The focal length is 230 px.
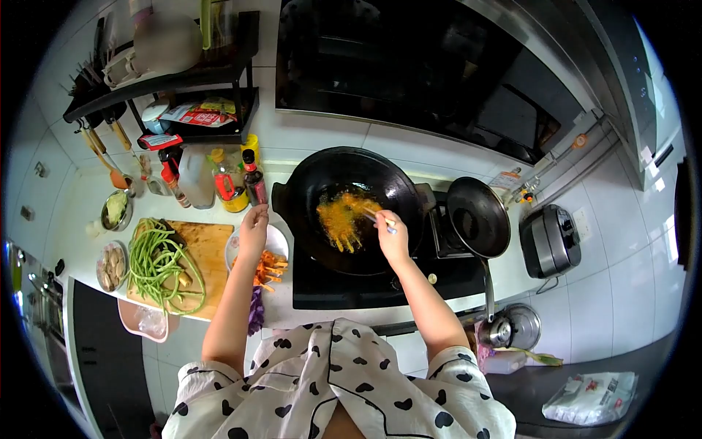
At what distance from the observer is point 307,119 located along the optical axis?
60.3 centimetres

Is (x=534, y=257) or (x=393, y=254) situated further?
(x=534, y=257)

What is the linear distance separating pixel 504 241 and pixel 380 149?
22.52 inches

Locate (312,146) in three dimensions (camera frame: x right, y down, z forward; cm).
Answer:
(-10.7, -21.7, 69.5)

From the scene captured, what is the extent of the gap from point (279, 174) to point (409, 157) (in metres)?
0.463

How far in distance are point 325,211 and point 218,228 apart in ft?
1.114

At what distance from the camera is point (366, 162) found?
25.80 inches

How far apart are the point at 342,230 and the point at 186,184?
0.478m

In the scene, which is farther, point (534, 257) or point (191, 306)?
point (534, 257)

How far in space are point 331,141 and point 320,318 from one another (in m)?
0.537

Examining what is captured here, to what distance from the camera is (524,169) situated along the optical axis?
2.723 ft

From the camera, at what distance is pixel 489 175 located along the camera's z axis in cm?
83.4

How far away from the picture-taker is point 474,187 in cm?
75.1

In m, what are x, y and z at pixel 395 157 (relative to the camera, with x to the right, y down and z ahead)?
(0.171, -0.193, 0.741)

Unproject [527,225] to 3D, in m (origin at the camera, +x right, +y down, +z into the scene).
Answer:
(0.886, 0.058, 0.832)

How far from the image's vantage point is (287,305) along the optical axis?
58.0 centimetres

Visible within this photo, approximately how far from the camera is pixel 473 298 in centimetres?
69.7

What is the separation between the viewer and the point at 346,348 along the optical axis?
1.145 ft

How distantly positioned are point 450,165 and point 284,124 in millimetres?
618

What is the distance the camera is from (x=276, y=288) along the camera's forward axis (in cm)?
59.4
